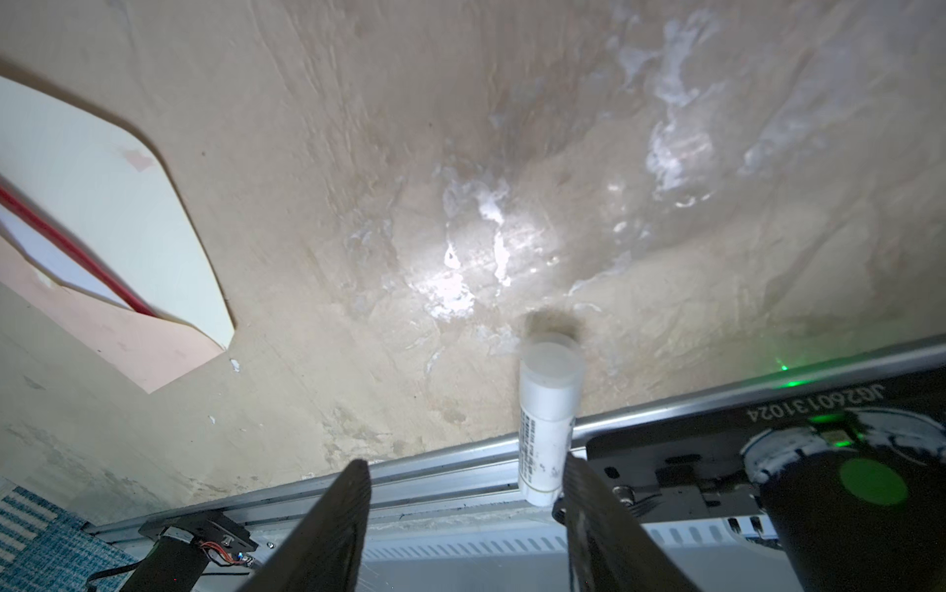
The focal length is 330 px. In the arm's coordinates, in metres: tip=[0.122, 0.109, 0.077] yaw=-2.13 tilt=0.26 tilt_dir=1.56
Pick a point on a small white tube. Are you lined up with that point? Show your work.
Small white tube: at (553, 362)
Spot straight below the gripper: (496, 325)
Offset right in the image ≈ 0.025 m
Offset up in the image ≈ -0.001 m
Image right, in the arm's axes = (cos(yaw), sin(yaw)) = (cos(-2.13), sin(-2.13)) = (-0.531, -0.848)
Image up, in the arm's axes = (-sin(yaw), cos(yaw)) = (0.848, -0.531)
Move = offset right * image right + offset up * image up = 0.025 * (-0.531, -0.848) + (-0.001) * (0.848, -0.531) = (-0.014, -0.021) m
Goal = tip + move = (0.122, 0.109) + (-0.014, -0.021) = (0.108, 0.088) m
Length of the move = sqrt((-0.014)^2 + (-0.021)^2) = 0.025 m
Lined up (within 0.02 m)? 0.025 >= 0.02, so no
